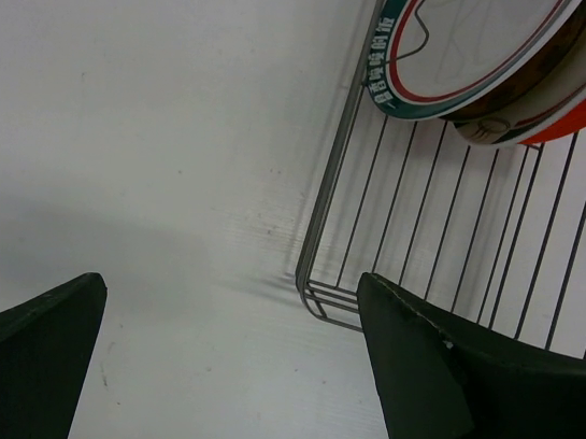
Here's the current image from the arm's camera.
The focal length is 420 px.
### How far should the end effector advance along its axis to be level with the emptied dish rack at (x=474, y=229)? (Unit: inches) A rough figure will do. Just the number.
8

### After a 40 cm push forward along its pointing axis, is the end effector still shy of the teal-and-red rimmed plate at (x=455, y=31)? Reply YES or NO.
NO.

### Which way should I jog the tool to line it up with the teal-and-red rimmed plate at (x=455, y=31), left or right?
right

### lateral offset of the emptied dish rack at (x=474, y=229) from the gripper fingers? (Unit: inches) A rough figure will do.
10 to the right

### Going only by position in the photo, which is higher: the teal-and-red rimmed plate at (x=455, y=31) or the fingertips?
The teal-and-red rimmed plate at (x=455, y=31).

